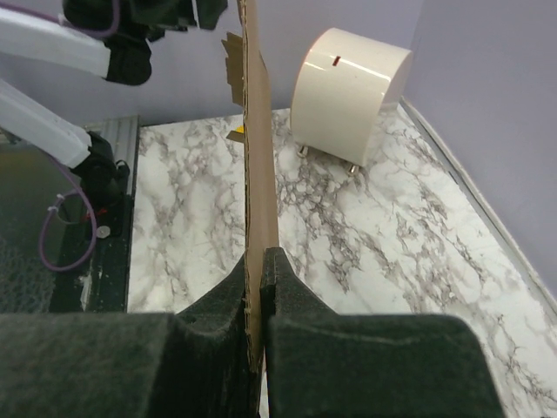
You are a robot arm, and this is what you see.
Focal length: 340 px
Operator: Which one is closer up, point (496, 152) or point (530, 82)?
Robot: Point (530, 82).
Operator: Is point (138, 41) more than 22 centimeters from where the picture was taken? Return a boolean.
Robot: True
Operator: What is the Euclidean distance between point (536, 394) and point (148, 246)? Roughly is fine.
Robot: 68 centimeters.
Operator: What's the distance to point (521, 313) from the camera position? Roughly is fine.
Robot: 58 centimeters.
